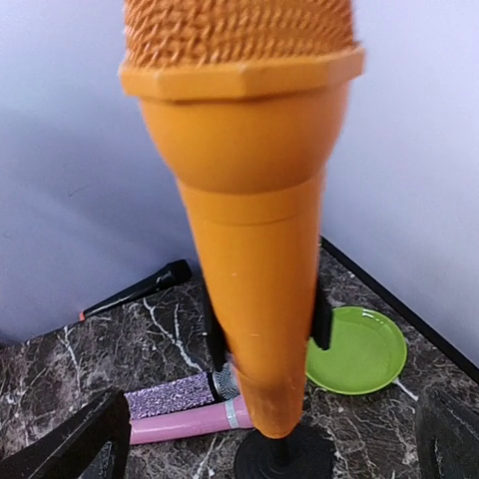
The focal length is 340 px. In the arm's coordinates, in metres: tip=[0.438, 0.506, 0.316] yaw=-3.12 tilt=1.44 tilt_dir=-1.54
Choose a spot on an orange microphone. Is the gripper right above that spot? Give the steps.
Orange microphone: at (239, 82)
Where the gripper would land: (272, 413)
Gap right in the image ≈ 0.001 m
Gap up in the image ≈ 0.003 m
Image right, in the arm's axes = (cos(yaw), sin(yaw)) = (cos(-3.12), sin(-3.12)) = (-1.000, -0.022)
Image up, in the arm's axes = (-sin(yaw), cos(yaw)) = (0.022, -1.000)
Move = gap right · image right + gap up · image up = 0.001 · (-1.000, -0.022) + 0.003 · (0.022, -1.000) = (-0.001, -0.003) m
Target = tip + move = (0.438, 0.506) + (-0.001, -0.003) = (0.437, 0.503) m
Distance to move = √((-0.001)² + (-0.003)²) = 0.003 m
Lined up (within 0.02 m)? 0.003 < 0.02, so yes
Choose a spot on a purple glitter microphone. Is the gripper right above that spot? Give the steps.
Purple glitter microphone: at (206, 388)
Where the gripper would land: (272, 413)
Gap right in the image ≈ -0.098 m
Gap up in the image ≈ 0.173 m
Image right, in the arm's axes = (cos(yaw), sin(yaw)) = (cos(-3.12), sin(-3.12)) = (-1.000, -0.022)
Image up, in the arm's axes = (-sin(yaw), cos(yaw)) = (0.022, -1.000)
Move = gap right · image right + gap up · image up = -0.098 · (-1.000, -0.022) + 0.173 · (0.022, -1.000) = (0.102, -0.171) m
Target = tip + move = (0.438, 0.506) + (0.102, -0.171) = (0.540, 0.335) m
Distance to move = √(0.102² + (-0.171)²) = 0.199 m
Lined up (within 0.02 m)? 0.199 ≥ 0.02, so no
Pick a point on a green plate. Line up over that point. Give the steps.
Green plate: at (365, 358)
Where the gripper would land: (272, 413)
Gap right in the image ≈ 0.107 m
Gap up in the image ≈ 0.227 m
Image right, in the arm's axes = (cos(yaw), sin(yaw)) = (cos(-3.12), sin(-3.12)) = (-1.000, -0.022)
Image up, in the arm's axes = (-sin(yaw), cos(yaw)) = (0.022, -1.000)
Move = gap right · image right + gap up · image up = 0.107 · (-1.000, -0.022) + 0.227 · (0.022, -1.000) = (-0.102, -0.229) m
Target = tip + move = (0.438, 0.506) + (-0.102, -0.229) = (0.336, 0.277) m
Distance to move = √((-0.102)² + (-0.229)²) = 0.251 m
Lined up before moving (within 0.02 m)? 0.251 ≥ 0.02, so no
